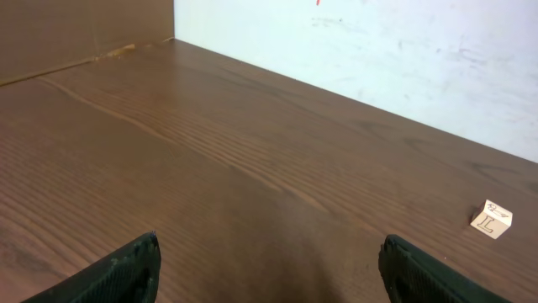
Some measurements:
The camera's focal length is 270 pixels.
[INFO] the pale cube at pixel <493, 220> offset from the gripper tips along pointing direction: 18.7 centimeters.
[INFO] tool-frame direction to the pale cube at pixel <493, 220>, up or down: Down.
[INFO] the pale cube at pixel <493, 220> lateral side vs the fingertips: Right.
